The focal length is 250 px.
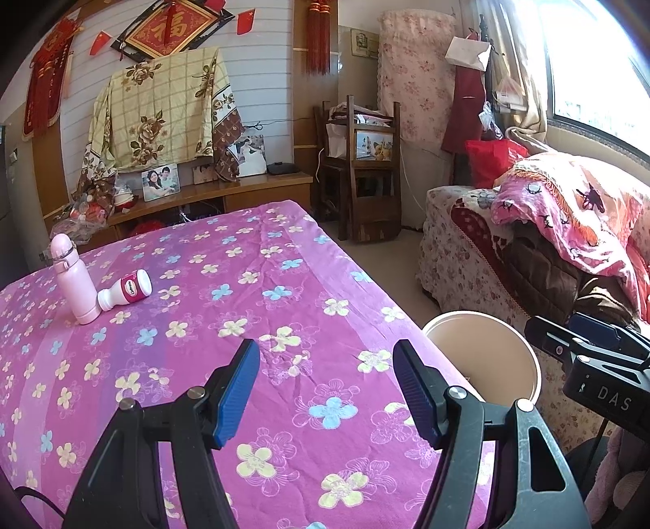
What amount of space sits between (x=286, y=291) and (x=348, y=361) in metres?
0.16

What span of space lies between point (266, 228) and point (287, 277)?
243 mm

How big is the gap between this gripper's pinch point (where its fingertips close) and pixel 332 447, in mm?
130

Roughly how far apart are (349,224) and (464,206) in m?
0.85

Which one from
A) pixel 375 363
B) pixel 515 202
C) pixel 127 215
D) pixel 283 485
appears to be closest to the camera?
pixel 283 485

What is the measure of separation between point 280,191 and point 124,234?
100.7 cm

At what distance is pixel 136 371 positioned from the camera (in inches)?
9.41

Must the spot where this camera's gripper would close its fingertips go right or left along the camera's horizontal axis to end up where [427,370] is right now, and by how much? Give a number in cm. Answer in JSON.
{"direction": "right", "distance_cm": 4.1}

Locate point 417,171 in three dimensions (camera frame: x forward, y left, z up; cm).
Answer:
(149.2, -62.5, 72.5)

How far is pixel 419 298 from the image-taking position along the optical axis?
42.48 inches

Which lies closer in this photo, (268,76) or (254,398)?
(254,398)

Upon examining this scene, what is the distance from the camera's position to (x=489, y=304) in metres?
0.69

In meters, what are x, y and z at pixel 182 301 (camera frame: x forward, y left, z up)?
(0.363, 0.234, -0.036)

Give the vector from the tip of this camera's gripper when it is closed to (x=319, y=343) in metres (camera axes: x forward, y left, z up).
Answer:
(0.168, 0.006, -0.043)

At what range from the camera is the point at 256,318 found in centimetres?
33.6

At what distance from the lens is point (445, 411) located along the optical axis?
6.8cm

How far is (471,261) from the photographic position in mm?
745

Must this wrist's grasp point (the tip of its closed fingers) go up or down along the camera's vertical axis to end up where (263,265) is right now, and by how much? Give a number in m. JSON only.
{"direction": "up", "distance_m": 0.060}

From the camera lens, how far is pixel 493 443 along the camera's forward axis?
0.17m

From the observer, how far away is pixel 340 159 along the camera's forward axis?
1.40m

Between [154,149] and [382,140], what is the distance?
1431 millimetres

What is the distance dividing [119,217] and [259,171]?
96.9 cm

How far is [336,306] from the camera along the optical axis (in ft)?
1.17

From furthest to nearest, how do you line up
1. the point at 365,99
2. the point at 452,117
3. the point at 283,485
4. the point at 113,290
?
the point at 365,99 → the point at 452,117 → the point at 113,290 → the point at 283,485

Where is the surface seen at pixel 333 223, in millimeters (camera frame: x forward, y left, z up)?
(1793, -69, 411)

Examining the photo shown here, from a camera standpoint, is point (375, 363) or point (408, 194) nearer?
point (375, 363)

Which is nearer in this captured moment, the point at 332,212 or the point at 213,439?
the point at 213,439
